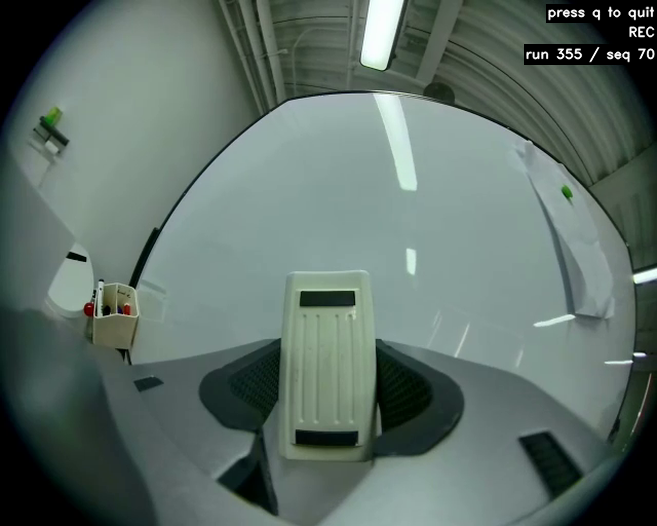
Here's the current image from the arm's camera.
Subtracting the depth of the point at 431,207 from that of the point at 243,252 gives two centimetres.
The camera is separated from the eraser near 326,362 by eight centimetres.
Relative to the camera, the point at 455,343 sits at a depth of nine centimetres.
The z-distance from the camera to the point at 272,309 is thirteen centimetres.
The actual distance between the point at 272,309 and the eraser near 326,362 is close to seven centimetres.
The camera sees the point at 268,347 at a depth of eight centimetres.
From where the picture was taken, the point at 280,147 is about twenty-three centimetres away.
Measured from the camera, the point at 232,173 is twenty-five centimetres away.
